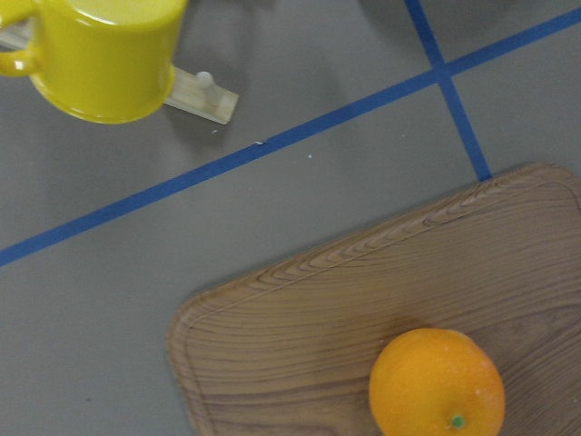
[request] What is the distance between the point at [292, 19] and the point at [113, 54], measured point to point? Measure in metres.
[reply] 0.146 m.
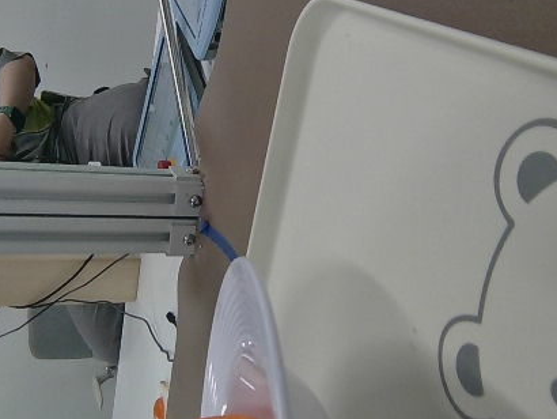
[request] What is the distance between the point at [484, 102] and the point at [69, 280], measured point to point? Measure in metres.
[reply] 1.017 m.
